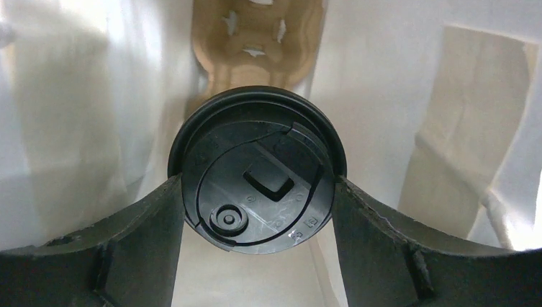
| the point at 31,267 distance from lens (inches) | 1.8 |
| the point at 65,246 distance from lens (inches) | 2.6 |
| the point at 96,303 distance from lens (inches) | 2.5 |
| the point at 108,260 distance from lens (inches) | 2.6 |
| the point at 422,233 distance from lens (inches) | 3.2 |
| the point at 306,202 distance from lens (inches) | 5.7 |
